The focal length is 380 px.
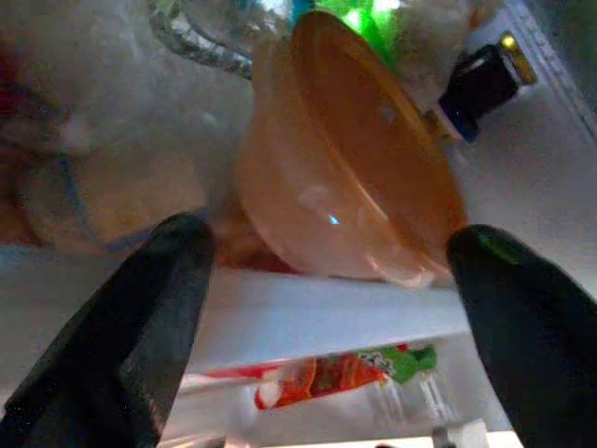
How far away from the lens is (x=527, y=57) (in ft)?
1.34

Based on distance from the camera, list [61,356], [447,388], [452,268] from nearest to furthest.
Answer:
1. [61,356]
2. [452,268]
3. [447,388]

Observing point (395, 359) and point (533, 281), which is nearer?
point (533, 281)

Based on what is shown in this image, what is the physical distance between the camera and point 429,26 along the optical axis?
0.33 meters

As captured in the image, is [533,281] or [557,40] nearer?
[533,281]

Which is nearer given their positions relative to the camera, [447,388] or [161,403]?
[161,403]

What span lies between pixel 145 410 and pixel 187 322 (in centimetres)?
2.0

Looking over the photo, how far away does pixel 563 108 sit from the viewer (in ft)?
1.36

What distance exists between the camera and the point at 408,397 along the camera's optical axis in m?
0.49

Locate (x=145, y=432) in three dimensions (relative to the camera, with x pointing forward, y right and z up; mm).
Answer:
(64, -27, -36)

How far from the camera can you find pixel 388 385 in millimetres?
508

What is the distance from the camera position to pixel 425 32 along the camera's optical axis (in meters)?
0.33

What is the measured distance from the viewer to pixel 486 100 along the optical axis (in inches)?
16.84

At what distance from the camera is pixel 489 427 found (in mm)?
432

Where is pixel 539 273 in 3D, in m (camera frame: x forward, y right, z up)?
(0.072, 0.045, -0.010)

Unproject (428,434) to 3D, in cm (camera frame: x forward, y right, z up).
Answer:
(47.8, 15.9, -26.7)

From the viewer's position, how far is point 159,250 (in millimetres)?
77

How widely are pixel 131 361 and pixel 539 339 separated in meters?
0.07

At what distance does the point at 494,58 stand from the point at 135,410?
0.47 meters

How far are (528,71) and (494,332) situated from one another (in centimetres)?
43.4

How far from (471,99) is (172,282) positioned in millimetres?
445

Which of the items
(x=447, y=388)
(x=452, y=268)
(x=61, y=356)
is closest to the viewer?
(x=61, y=356)
